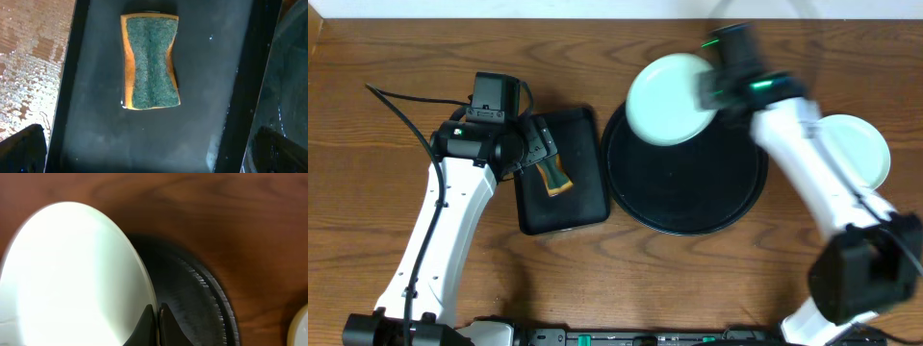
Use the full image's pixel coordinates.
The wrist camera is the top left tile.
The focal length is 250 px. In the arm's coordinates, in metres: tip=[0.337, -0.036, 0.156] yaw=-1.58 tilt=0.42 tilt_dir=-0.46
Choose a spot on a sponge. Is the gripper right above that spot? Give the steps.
Sponge: pixel (149, 62)
Going straight down, the gripper lands at: (118, 71)
Offset right in the picture: about 0.027 m
Offset up in the picture: about 0.013 m
Picture right, in the arm's axes = (cos(yaw), sin(yaw)) = (cos(-1.58), sin(-1.58)) = (-0.009, -1.000)
Picture up, in the arm's axes = (-sin(yaw), cos(yaw)) = (1.000, -0.009)
Move = offset right * picture right + offset up * picture up = 0.027 * (-0.009, -1.000) + 0.013 * (1.000, -0.009) = (0.013, -0.027) m
Target = tip + move = (0.337, -0.036) + (0.013, -0.027) = (0.350, -0.063) m
Distance to move = sqrt(0.013^2 + (-0.027)^2) = 0.030 m
Lined up (within 0.02 m)? 0.030 >= 0.02, so no
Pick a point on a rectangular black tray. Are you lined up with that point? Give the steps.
Rectangular black tray: pixel (224, 28)
Going straight down, the gripper lands at: (118, 71)
Offset right in the picture: about 0.114 m
Offset up in the picture: about 0.046 m
Picture right, in the arm's axes = (cos(yaw), sin(yaw)) = (cos(-1.58), sin(-1.58)) = (-0.009, -1.000)
Picture up, in the arm's axes = (-sin(yaw), cos(yaw)) = (1.000, -0.009)
Move = offset right * picture right + offset up * picture up = 0.114 * (-0.009, -1.000) + 0.046 * (1.000, -0.009) = (0.045, -0.114) m
Target = tip + move = (0.337, -0.036) + (0.045, -0.114) = (0.382, -0.150) m
Distance to move = sqrt(0.045^2 + (-0.114)^2) = 0.123 m
Lined up (within 0.02 m)? 0.123 >= 0.02, so no
